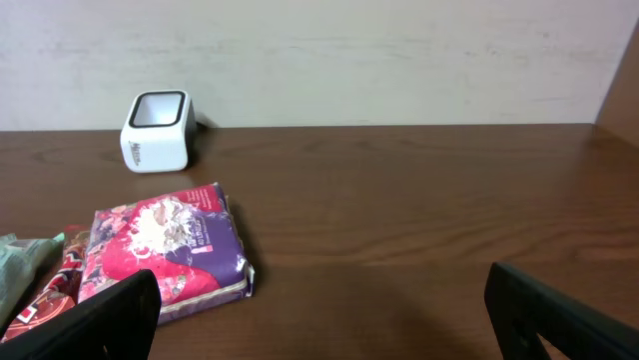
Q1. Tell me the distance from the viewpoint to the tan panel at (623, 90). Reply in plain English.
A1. 55.9 cm or so.

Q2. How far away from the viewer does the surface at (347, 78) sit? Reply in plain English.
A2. Looks like 57.1 cm.

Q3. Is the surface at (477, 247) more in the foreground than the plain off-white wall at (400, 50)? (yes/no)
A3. yes

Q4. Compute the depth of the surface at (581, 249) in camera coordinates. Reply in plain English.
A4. I'd estimate 33.0 cm.

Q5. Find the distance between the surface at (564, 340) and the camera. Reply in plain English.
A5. Roughly 6.5 cm from the viewpoint.

